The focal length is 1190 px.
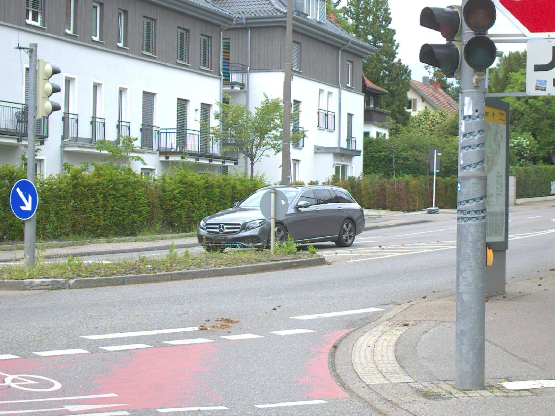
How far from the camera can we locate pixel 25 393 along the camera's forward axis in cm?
884

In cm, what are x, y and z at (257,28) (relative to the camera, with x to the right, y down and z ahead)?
(-100, -896, 5980)

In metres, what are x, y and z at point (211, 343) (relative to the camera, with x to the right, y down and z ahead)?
(-0.64, 1.32, 11.60)

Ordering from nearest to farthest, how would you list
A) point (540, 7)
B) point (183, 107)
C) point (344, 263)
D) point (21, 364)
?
point (540, 7) < point (21, 364) < point (344, 263) < point (183, 107)

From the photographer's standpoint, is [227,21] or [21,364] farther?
[227,21]

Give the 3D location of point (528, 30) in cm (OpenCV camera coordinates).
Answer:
(187, -132, 884)

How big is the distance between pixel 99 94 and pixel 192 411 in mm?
36964

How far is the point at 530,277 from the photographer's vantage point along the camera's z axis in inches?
791

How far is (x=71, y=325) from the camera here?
12898 mm

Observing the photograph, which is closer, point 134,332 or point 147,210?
point 134,332

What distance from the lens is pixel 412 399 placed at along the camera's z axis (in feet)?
28.8

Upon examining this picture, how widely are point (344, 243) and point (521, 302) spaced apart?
14.8 metres

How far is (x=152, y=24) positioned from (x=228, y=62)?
21.9ft

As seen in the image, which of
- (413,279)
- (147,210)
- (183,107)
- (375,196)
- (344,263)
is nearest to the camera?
(413,279)

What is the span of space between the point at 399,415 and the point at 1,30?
33.1 metres

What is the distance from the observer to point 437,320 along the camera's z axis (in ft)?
43.9

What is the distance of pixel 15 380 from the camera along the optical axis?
30.4ft

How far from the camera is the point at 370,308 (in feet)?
49.2

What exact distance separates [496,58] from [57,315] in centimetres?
695

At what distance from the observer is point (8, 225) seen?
3072 centimetres

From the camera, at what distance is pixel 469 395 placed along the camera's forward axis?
882 centimetres

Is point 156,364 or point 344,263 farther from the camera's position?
point 344,263

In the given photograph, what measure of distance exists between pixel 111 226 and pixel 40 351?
74.1 ft
